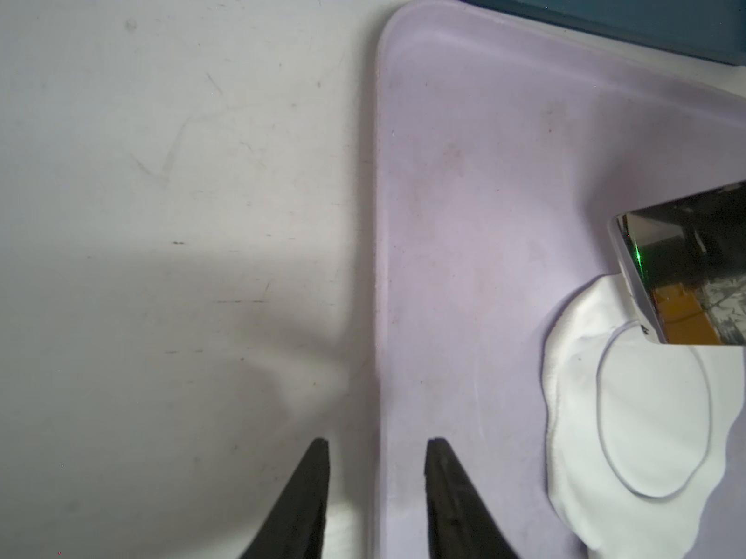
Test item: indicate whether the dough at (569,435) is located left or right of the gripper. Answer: right
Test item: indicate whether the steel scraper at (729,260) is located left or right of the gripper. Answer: right
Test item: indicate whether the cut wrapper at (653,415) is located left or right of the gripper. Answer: right
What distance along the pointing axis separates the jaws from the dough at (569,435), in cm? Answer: 3.2
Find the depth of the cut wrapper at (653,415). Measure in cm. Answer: 15.5
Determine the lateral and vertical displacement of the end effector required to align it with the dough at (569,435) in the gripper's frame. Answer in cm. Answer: 8.5 to the right, 3.5 down
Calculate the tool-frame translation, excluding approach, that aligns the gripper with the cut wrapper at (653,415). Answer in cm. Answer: 13.6 to the right, 4.1 down
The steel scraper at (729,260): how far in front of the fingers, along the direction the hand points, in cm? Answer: 5.0
